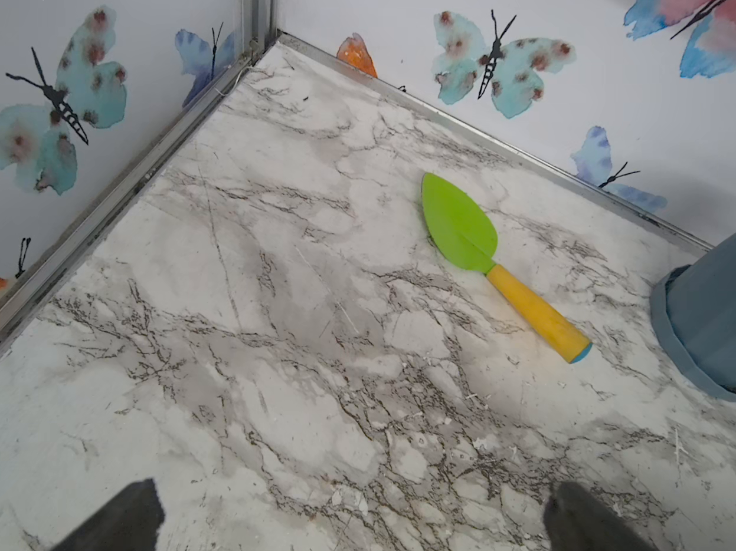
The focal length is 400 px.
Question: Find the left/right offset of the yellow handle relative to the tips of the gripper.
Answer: 6.9 inches to the right

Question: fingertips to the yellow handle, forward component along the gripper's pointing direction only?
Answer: approximately 9.0 inches

